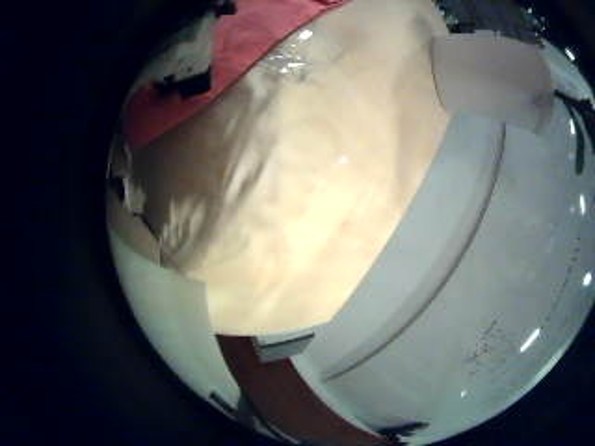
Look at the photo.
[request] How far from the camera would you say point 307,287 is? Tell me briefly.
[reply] Along the camera's viewing axis, point 307,287 is 0.172 m out.
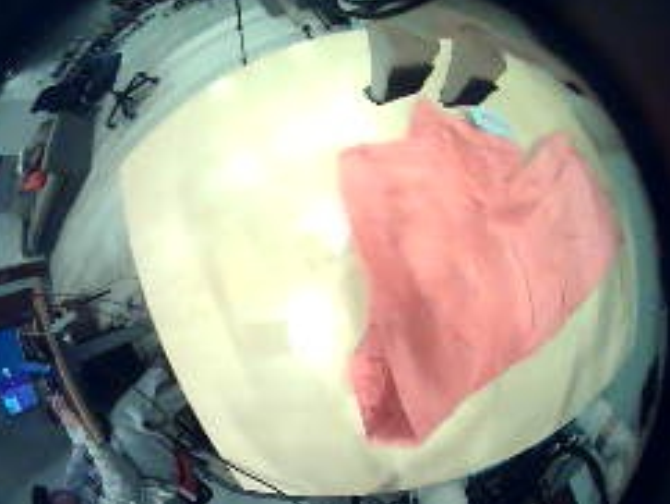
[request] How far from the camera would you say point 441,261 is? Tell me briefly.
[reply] Along the camera's viewing axis, point 441,261 is 0.194 m out.
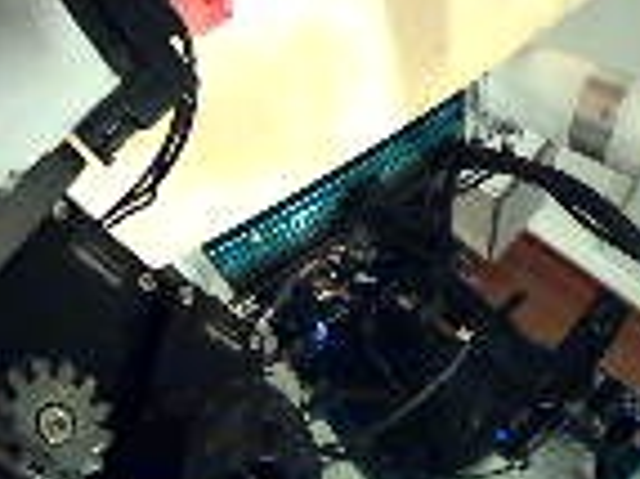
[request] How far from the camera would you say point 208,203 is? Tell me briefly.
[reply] Along the camera's viewing axis, point 208,203 is 0.205 m out.
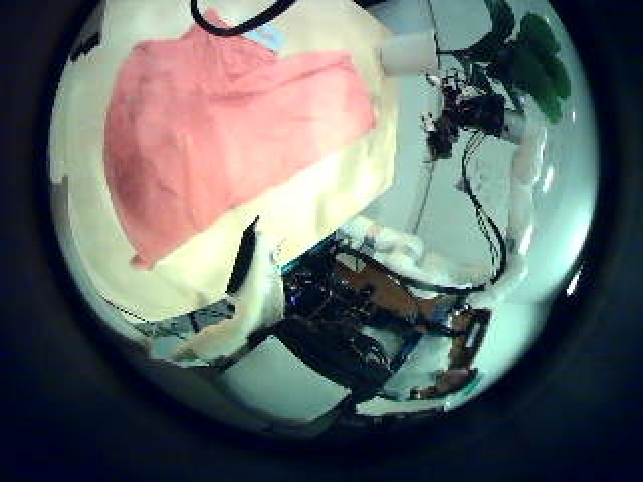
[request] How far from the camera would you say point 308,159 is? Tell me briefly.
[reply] Along the camera's viewing axis, point 308,159 is 0.339 m out.
